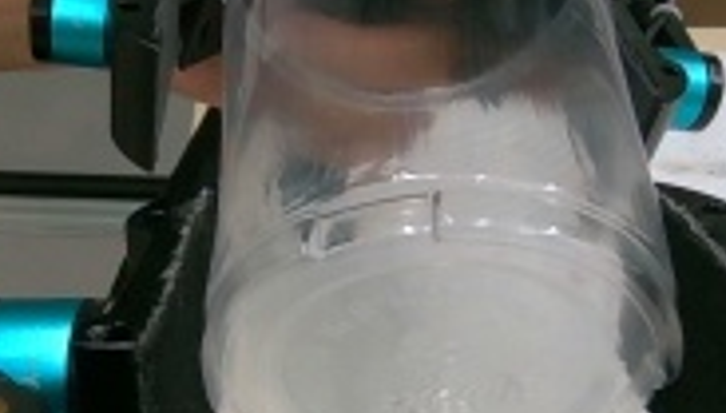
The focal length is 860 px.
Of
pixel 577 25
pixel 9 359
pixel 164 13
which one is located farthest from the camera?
pixel 164 13

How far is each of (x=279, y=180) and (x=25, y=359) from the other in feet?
0.096

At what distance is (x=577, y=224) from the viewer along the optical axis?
0.081 m

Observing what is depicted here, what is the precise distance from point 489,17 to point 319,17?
0.019 m

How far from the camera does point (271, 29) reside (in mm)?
100

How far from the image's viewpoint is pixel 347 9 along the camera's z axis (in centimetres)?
9.5

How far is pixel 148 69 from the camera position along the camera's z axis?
0.127 meters

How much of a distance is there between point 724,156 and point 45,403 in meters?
0.425

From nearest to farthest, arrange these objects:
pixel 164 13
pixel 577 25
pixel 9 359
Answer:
pixel 9 359 < pixel 577 25 < pixel 164 13

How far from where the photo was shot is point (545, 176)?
83 millimetres

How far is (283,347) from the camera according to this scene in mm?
85

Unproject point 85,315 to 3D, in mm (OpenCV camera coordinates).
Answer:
(-26, 10, 81)

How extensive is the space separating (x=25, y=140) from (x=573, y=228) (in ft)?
4.852

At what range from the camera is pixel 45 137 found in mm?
1455

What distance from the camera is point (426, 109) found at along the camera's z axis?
0.087 meters

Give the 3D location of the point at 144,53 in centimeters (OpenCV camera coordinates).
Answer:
(-3.2, -2.2, 12.6)

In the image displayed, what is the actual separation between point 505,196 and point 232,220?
1.09 inches

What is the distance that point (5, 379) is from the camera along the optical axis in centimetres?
7.3

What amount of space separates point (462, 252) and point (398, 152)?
12 mm

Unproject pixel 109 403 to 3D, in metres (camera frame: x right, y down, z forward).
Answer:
(-0.023, 0.018, 0.076)

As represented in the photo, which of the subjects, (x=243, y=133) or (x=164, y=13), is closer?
(x=243, y=133)

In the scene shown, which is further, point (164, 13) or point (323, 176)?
point (164, 13)

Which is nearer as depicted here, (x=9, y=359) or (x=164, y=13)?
(x=9, y=359)
